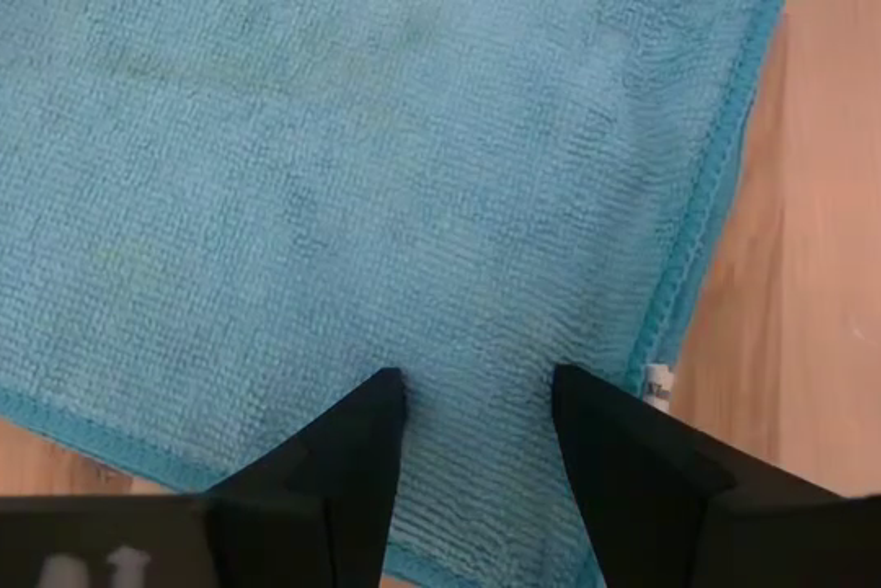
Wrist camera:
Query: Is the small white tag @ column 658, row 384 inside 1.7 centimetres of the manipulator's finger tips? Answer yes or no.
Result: no
